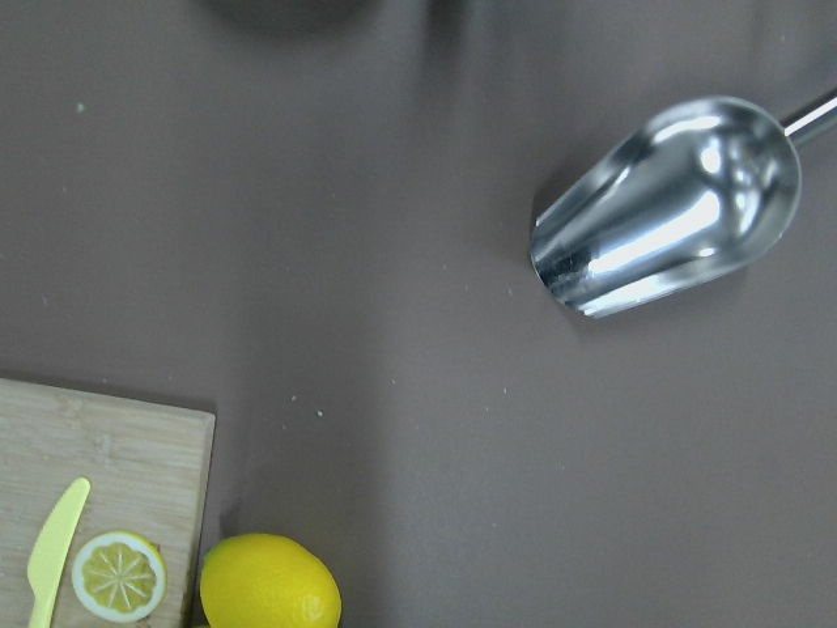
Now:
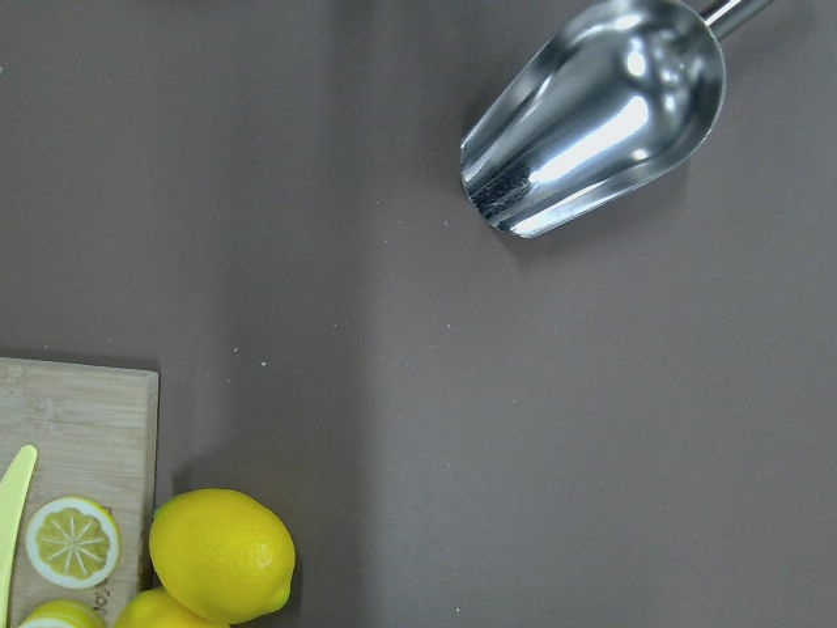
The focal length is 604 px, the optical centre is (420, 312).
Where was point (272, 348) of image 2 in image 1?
[330, 399]
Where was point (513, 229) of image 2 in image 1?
[578, 307]
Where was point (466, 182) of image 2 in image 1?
[535, 259]
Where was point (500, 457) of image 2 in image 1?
[544, 523]
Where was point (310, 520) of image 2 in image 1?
[352, 570]
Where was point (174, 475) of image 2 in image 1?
[222, 515]
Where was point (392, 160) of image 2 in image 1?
[464, 226]
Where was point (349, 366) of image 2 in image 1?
[404, 423]
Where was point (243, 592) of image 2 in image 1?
out of view
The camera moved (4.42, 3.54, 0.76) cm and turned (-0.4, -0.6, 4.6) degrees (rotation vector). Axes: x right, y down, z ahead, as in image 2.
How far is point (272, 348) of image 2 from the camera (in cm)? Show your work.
Match in image 1: (330, 399)
Lens distortion: small
Corrected for the turn = (330, 399) rotated by (0.4, 0.6, -4.6) degrees = (344, 401)
Disparity in x = 344 - 272 = 72 px
Pixels from centre = 344 - 420 = -76 px
Depth = (focal length × move right - pixels from centre × move ahead) / disparity = (604 × 4.42 - (-76) × 0.76) / 72 = (2669.68 - (-57.76)) / 72 = 2727.44 / 72 = 37.9 cm
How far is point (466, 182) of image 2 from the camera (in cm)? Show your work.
Match in image 1: (535, 259)
Lens distortion: small
Corrected for the turn = (535, 259) rotated by (0.4, 0.6, -4.6) degrees = (537, 245)
Disparity in x = 537 - 466 = 71 px
Pixels from centre = 537 - 420 = 117 px
Depth = (focal length × move right - pixels from centre × move ahead) / disparity = (604 × 4.42 - 117 × 0.76) / 71 = (2669.68 - 88.92) / 71 = 2580.76 / 71 = 36.3 cm
